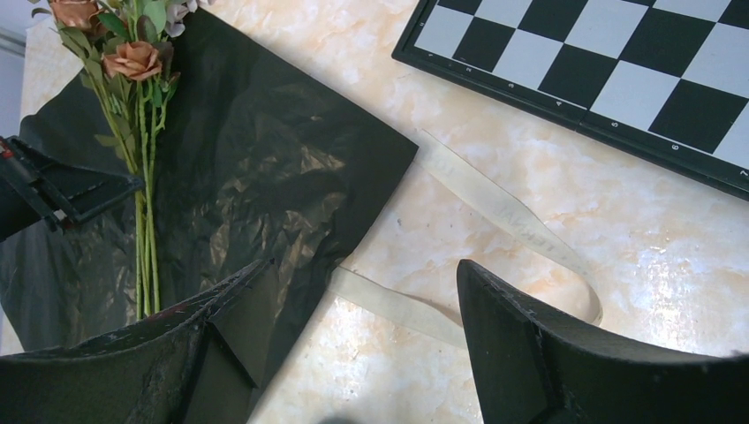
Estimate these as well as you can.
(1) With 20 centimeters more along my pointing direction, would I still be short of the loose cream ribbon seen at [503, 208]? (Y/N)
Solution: N
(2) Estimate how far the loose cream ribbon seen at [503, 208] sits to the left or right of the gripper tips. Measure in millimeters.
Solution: right: 101
